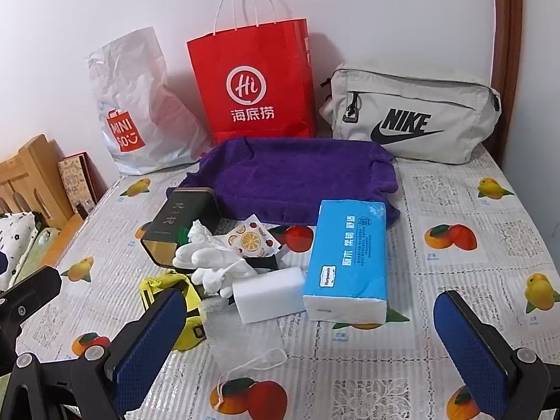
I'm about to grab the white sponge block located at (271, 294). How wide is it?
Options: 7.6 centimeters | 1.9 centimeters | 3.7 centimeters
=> 7.6 centimeters
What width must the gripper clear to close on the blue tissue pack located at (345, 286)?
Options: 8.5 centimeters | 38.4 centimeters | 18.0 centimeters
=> 8.5 centimeters
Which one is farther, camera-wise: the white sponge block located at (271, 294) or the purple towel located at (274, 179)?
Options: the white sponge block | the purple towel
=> the purple towel
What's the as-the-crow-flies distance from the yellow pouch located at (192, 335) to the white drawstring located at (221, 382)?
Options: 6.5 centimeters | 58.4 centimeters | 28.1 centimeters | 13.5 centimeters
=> 6.5 centimeters
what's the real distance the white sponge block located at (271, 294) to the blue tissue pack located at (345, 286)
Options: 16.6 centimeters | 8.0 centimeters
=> 8.0 centimeters
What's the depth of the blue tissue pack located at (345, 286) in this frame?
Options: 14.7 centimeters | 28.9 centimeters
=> 28.9 centimeters
